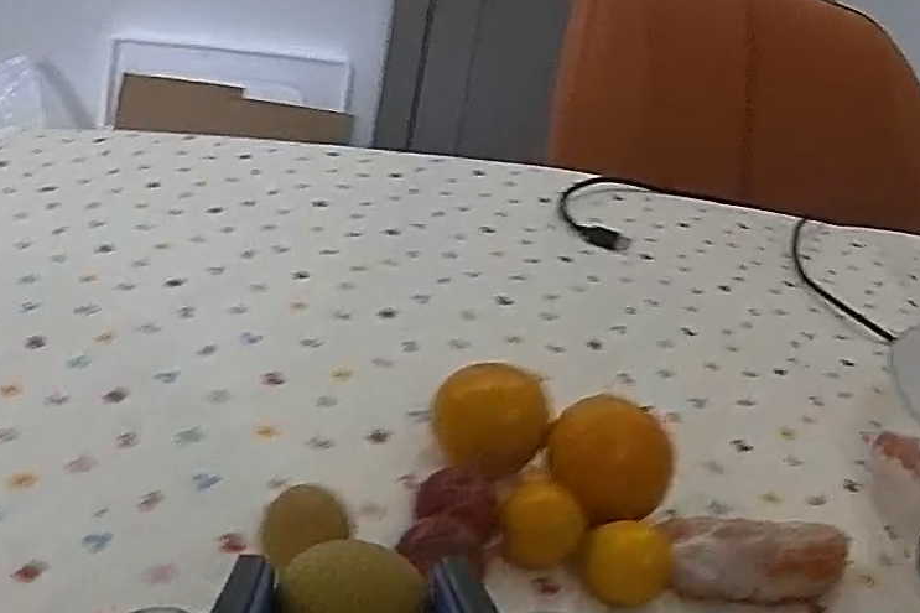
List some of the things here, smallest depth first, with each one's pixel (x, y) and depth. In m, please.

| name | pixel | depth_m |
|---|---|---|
| small yellow fruit | [300, 518] | 0.236 |
| orange fruit | [627, 564] | 0.243 |
| wrapped sausage | [715, 559] | 0.251 |
| orange fruit | [542, 524] | 0.252 |
| orange fruit | [611, 452] | 0.263 |
| orange fruit | [490, 417] | 0.278 |

